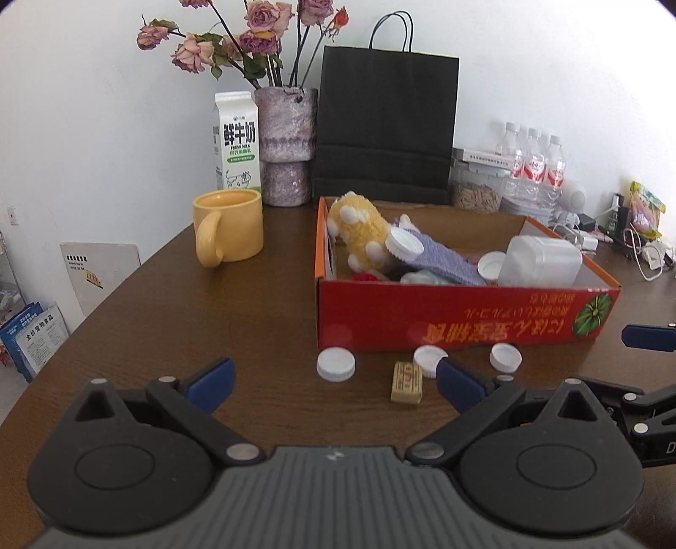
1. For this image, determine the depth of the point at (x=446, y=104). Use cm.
48.2 centimetres
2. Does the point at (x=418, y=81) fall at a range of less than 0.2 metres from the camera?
no
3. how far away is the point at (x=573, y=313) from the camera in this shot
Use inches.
9.8 inches
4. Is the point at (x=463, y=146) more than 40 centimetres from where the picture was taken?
yes
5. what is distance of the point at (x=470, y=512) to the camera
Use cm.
3.9 centimetres
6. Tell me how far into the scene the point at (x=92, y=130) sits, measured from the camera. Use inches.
25.1 inches
